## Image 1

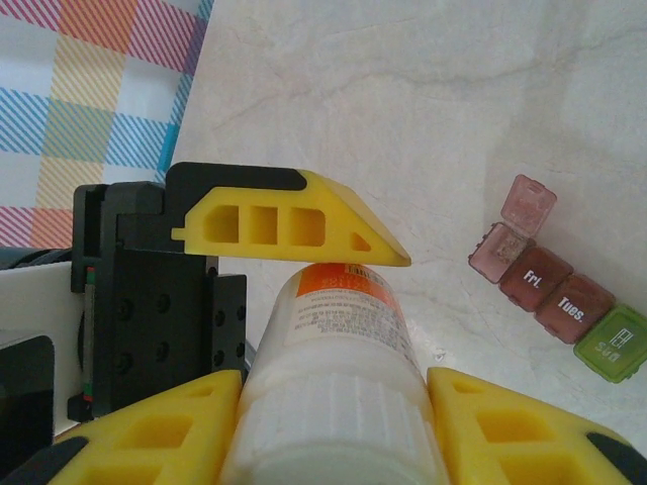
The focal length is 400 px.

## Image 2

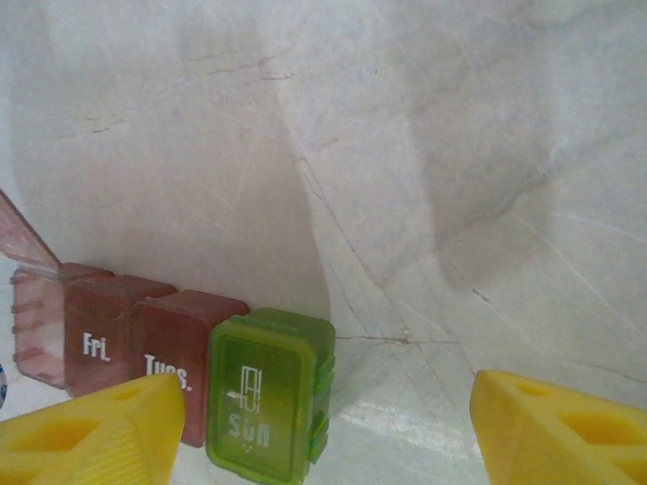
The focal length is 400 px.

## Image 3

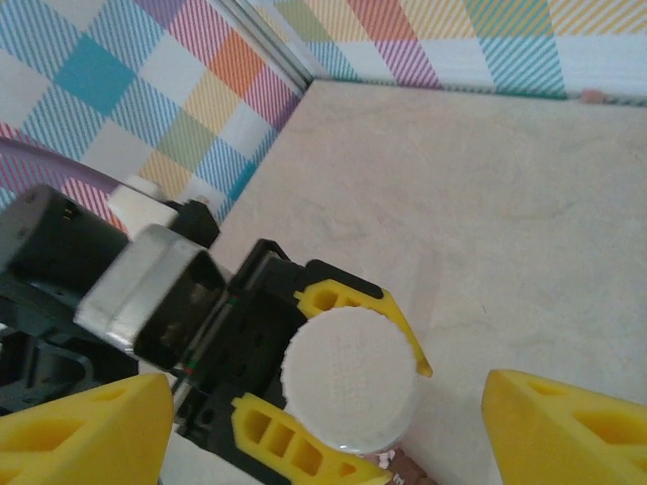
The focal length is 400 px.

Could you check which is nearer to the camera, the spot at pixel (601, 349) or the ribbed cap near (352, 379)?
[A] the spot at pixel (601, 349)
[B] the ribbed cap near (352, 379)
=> [B]
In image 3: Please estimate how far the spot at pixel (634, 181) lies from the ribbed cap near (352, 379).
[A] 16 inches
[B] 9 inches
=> [A]
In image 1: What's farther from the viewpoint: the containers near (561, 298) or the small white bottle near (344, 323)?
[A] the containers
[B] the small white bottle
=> [A]
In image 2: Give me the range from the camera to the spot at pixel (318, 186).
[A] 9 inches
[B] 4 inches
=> [B]
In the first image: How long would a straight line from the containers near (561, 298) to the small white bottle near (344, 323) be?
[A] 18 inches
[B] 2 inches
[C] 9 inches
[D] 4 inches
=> [C]
